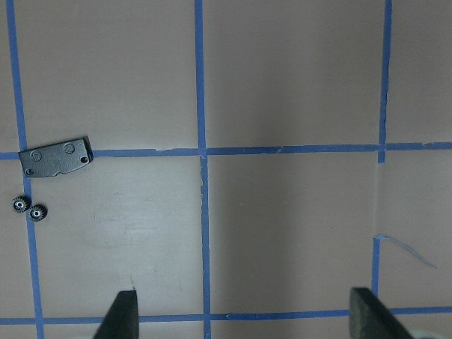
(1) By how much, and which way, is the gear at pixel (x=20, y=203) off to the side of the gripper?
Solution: 27.6cm to the left
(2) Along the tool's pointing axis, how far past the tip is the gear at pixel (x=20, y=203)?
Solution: 30.5cm
